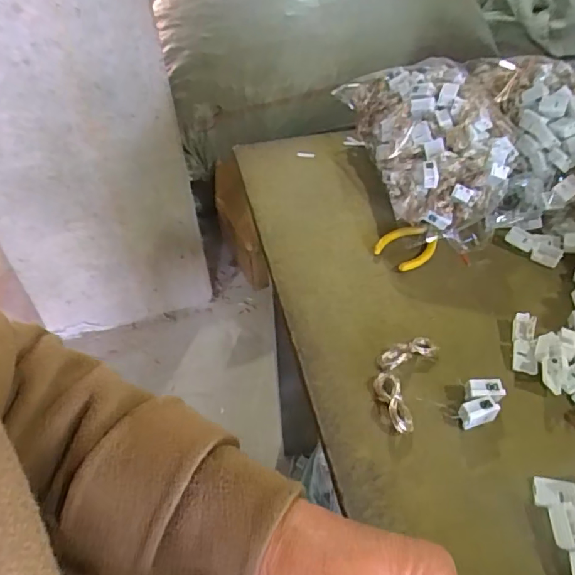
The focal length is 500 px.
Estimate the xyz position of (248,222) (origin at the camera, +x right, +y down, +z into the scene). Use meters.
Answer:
(-0.101, -0.167, 1.277)

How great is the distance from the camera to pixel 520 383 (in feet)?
1.32

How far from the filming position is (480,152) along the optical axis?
0.48 m

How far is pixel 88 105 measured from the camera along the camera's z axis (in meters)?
0.91

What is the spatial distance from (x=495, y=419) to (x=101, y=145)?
34.70 inches

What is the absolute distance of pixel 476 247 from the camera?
1.668 feet

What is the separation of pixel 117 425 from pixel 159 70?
79.2 centimetres

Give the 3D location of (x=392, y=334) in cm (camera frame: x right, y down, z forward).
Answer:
(9.1, 4.1, 43.3)

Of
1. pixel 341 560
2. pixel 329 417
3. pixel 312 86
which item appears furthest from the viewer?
pixel 312 86

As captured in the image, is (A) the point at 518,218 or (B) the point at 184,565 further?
(A) the point at 518,218

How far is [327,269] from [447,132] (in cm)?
18.9

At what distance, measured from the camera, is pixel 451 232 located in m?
0.50

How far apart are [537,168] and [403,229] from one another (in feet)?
0.49

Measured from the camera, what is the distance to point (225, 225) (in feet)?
4.96

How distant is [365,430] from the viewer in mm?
376

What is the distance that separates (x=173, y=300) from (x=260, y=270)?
258 millimetres

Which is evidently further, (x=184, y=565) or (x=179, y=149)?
(x=179, y=149)

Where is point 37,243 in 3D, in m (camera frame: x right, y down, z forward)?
(-0.549, -0.096, 1.092)

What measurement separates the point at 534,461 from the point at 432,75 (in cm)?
40.0

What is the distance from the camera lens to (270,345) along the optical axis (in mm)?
1271

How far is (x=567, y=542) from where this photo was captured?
0.31 meters

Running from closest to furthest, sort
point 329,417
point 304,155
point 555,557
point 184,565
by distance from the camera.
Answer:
1. point 184,565
2. point 555,557
3. point 329,417
4. point 304,155

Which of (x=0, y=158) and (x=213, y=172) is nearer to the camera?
(x=0, y=158)
